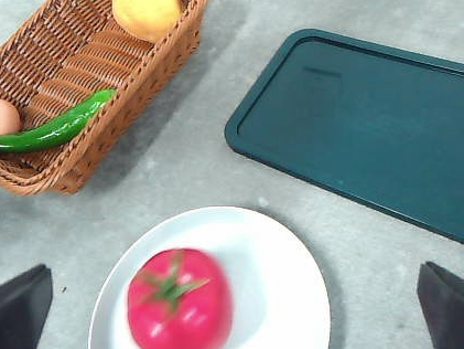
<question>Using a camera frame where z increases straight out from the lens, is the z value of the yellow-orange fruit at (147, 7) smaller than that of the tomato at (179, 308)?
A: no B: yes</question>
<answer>A</answer>
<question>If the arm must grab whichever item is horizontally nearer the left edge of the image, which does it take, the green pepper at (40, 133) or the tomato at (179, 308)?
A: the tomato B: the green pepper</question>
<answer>B</answer>
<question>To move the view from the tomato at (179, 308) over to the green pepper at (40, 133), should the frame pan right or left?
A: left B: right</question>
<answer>A</answer>
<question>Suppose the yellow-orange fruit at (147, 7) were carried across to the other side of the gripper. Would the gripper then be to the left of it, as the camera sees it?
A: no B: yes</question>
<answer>B</answer>
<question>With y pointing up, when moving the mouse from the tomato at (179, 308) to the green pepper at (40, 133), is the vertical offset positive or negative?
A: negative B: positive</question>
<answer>B</answer>
